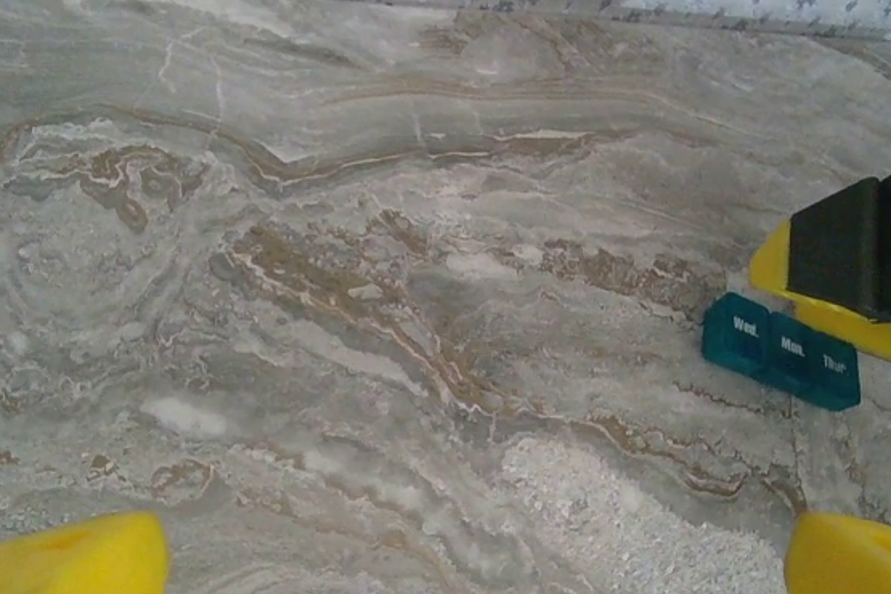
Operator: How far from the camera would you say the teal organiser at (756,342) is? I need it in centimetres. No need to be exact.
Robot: About 34 centimetres
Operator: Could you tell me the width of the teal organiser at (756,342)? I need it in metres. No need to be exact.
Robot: About 0.04 metres
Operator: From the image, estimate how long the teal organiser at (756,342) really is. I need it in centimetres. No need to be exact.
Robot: About 9 centimetres
